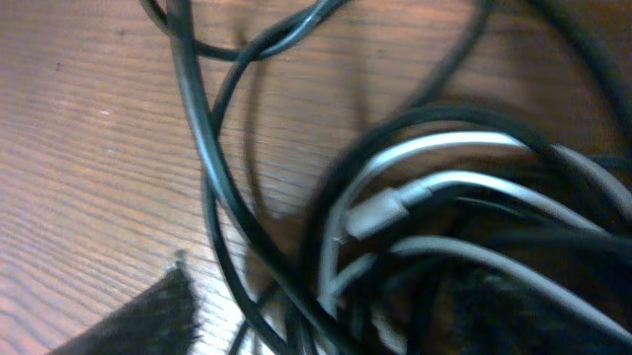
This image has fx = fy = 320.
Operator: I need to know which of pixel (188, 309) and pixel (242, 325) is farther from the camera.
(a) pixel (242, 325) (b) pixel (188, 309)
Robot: a
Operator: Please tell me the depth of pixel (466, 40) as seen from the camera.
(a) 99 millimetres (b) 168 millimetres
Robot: a
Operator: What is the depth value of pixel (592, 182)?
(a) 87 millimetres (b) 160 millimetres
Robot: a
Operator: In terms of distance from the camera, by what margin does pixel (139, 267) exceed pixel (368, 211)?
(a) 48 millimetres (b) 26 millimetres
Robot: b
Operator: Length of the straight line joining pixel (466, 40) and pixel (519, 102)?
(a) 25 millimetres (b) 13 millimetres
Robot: a
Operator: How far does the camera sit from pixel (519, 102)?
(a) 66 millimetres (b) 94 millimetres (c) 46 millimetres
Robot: b
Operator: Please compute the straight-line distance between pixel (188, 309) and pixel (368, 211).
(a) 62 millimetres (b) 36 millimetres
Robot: a
